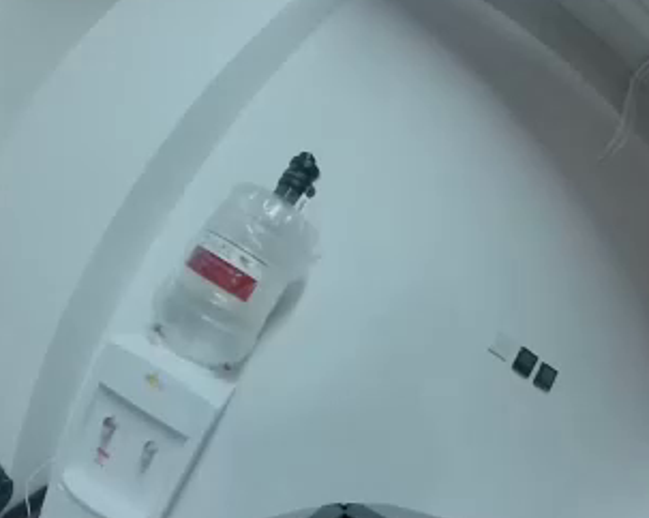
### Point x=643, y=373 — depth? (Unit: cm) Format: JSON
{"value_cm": 112.9}

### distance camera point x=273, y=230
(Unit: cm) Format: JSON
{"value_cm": 80.0}

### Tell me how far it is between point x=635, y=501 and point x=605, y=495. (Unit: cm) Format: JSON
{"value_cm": 36.0}

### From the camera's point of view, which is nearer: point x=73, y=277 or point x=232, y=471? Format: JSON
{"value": "point x=73, y=277"}

